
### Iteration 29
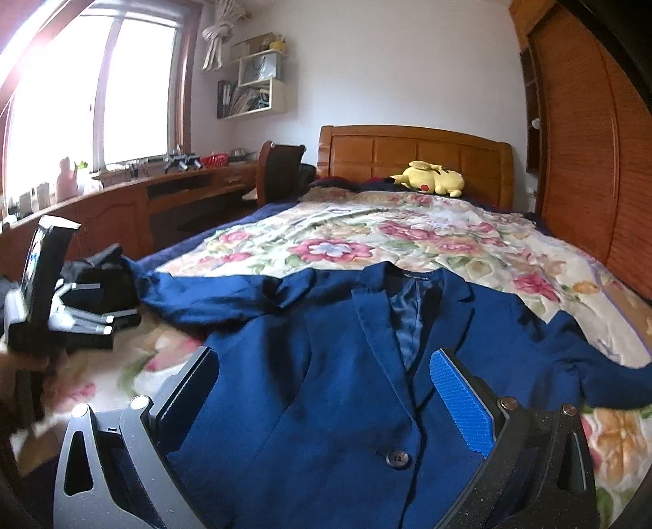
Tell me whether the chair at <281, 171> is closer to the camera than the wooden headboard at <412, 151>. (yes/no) Yes
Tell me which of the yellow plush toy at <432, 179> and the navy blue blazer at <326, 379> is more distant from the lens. The yellow plush toy
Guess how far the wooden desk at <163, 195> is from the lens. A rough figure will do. 106 cm

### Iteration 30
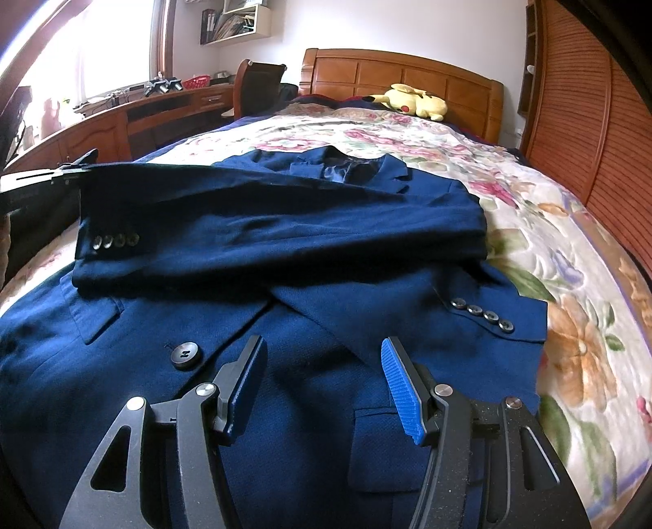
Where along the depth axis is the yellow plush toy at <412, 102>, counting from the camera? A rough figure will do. 118 cm
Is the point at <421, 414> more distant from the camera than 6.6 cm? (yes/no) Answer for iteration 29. Yes

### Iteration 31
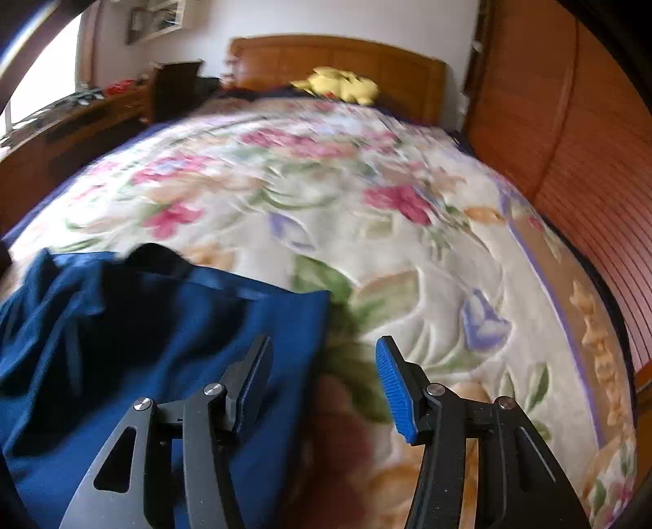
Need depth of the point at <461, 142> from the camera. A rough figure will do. 102 cm
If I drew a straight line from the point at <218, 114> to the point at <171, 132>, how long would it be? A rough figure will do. 31 cm
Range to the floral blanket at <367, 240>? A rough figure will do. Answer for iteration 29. 61 cm

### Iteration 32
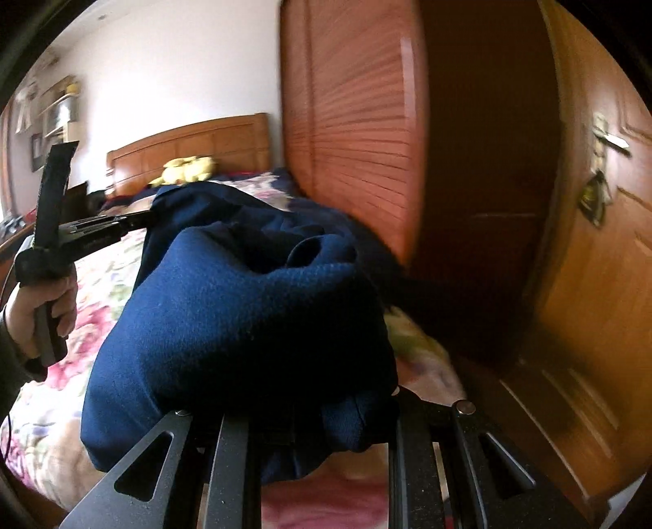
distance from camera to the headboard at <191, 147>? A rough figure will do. 156 cm
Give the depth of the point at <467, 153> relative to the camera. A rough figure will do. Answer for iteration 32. 33 cm
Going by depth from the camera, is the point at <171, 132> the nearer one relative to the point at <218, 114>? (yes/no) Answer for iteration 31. Yes
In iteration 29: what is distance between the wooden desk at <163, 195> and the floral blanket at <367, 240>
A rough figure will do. 108 cm
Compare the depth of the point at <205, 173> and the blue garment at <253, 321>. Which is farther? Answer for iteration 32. The point at <205, 173>
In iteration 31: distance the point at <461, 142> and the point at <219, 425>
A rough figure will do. 137 cm
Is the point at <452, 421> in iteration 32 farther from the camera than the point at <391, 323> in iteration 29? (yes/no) No
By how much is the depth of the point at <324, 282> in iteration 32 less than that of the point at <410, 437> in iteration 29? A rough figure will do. 7 cm
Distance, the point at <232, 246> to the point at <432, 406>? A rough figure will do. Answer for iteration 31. 29 cm
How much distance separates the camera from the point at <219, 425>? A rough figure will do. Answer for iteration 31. 6 cm
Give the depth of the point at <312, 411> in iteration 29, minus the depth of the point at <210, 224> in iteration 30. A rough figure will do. -3 cm
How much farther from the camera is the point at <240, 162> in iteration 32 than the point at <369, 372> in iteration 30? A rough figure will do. 162 cm
